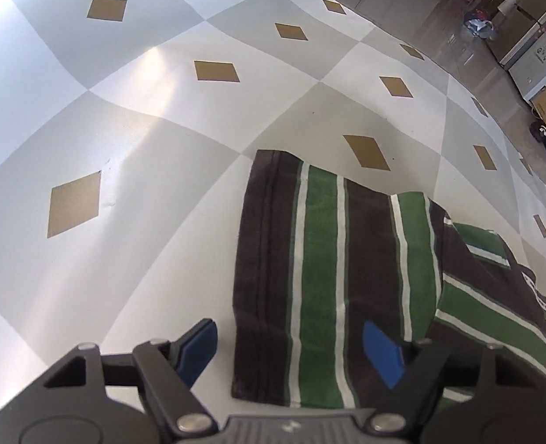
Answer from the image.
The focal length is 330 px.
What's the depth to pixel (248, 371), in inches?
6.0 in

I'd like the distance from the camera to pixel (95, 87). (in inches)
10.2 in

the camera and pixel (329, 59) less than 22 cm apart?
no

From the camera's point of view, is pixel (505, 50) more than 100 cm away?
yes

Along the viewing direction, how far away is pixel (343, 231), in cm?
21.8 cm

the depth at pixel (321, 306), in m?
0.187 m

